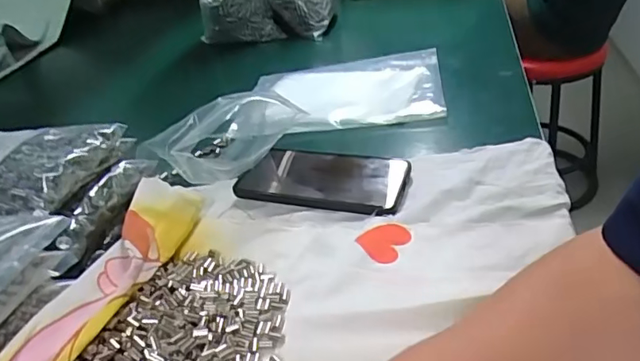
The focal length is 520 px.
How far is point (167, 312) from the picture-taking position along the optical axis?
0.379 m

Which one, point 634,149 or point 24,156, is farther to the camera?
point 634,149

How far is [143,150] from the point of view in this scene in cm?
52.0

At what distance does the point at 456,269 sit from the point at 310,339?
12.0cm

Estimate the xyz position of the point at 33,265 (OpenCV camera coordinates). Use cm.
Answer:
(-20.6, 6.1, 37.6)

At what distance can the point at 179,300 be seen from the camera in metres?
0.394

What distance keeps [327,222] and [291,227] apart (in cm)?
3.3

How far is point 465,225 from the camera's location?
1.391 feet

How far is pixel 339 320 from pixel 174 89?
0.891 metres

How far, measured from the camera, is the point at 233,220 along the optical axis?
19.03 inches

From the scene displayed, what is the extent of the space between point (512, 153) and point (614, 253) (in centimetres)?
23.6

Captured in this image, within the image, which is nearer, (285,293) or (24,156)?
(285,293)

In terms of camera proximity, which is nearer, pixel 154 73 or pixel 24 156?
pixel 24 156

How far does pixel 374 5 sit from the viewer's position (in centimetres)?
99.4

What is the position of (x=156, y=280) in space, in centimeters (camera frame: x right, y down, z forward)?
(-13.0, 7.9, 41.4)

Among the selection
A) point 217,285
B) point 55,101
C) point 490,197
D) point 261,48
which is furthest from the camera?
point 55,101

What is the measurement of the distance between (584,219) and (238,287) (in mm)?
1433

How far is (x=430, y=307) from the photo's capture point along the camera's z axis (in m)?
0.355

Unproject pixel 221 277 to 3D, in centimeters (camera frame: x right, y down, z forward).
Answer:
(-8.0, 7.9, 42.1)

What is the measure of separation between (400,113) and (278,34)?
40.4cm

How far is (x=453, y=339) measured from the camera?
0.855 ft

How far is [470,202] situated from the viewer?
454 mm

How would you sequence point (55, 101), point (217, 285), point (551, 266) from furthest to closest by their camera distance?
point (55, 101) → point (217, 285) → point (551, 266)
